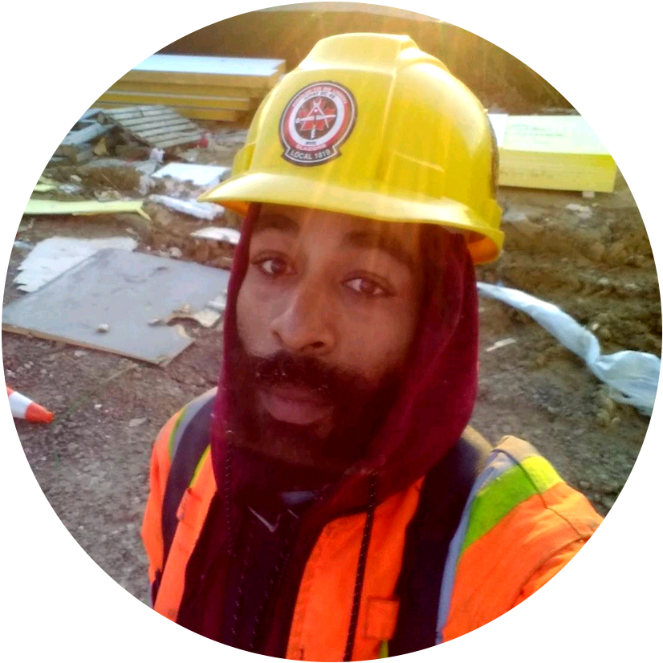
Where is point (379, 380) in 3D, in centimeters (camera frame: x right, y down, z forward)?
(11, 12, 151)

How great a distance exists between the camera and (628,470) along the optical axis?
145 inches

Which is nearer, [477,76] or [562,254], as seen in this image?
[562,254]

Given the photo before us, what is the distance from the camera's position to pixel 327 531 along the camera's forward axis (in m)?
1.42

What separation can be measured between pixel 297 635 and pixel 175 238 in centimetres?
522

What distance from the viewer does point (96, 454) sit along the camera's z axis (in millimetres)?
3701

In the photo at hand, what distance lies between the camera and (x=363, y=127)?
1510mm

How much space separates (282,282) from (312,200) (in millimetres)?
222

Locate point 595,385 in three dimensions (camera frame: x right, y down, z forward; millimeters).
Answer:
(1810, 371, 4359)

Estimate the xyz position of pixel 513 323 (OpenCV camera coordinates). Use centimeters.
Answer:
(146, -7, 512)

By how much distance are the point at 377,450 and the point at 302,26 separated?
35.8 ft

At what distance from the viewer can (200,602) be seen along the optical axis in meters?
1.53

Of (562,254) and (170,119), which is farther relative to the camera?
(170,119)

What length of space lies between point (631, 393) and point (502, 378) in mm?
835

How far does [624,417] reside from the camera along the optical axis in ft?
13.5

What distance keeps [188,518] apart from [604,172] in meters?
6.33

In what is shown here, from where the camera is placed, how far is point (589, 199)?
22.1 feet

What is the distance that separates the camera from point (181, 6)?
1252 centimetres

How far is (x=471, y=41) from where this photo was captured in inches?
404

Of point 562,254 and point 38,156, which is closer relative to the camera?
point 562,254

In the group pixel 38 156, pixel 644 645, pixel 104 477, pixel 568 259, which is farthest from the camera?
pixel 38 156

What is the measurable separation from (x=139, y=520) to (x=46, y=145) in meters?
6.11

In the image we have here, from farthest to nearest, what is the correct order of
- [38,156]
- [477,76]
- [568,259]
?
[477,76], [38,156], [568,259]
